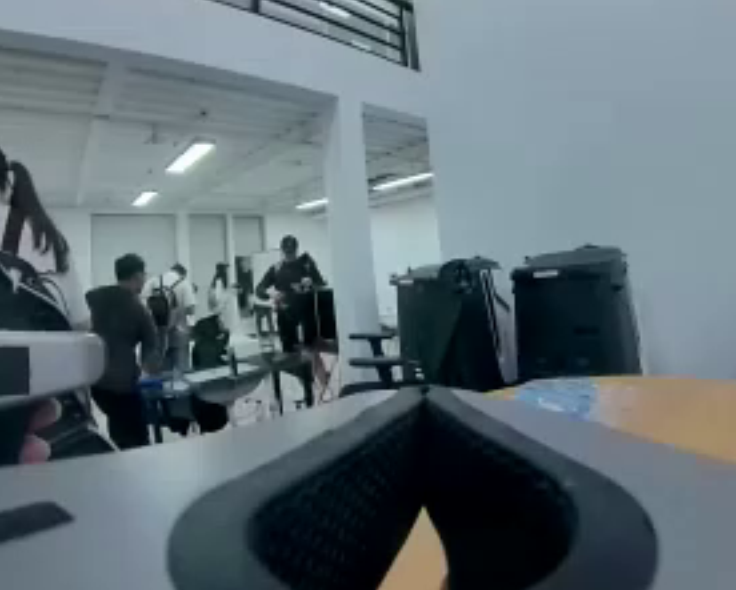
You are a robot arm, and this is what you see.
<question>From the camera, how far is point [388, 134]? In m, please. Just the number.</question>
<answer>4.069</answer>
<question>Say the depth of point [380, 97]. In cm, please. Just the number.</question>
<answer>273.1</answer>
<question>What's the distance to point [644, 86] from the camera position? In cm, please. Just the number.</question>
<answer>176.8</answer>
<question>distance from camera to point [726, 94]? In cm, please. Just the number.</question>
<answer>143.9</answer>
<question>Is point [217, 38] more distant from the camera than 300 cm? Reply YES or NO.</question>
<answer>NO</answer>
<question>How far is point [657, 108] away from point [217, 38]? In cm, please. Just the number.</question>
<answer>261.8</answer>
